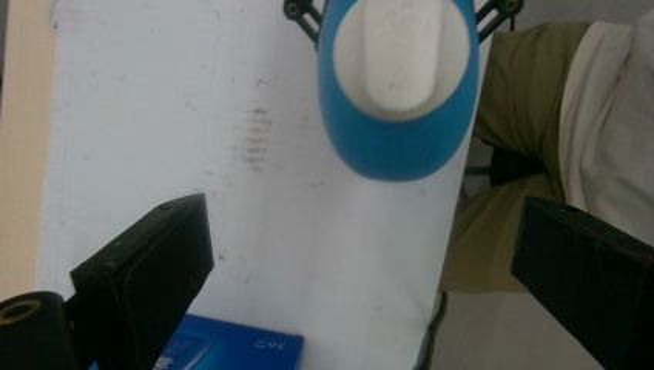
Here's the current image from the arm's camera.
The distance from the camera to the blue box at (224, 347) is 36 centimeters.
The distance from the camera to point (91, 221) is 42 centimeters.
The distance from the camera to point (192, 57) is 39 centimeters.
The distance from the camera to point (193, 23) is 38 centimeters.
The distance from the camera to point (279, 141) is 39 centimeters.
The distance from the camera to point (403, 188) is 38 centimeters.
